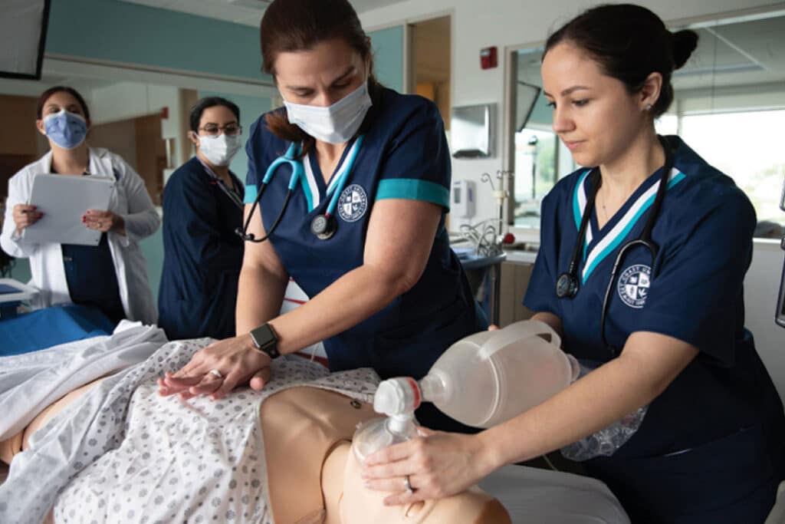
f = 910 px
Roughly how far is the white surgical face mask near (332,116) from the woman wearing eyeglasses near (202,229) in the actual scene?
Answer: 1.45 metres
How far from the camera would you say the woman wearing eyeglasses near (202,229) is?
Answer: 3.04 metres
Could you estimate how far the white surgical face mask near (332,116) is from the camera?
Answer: 1.70 metres
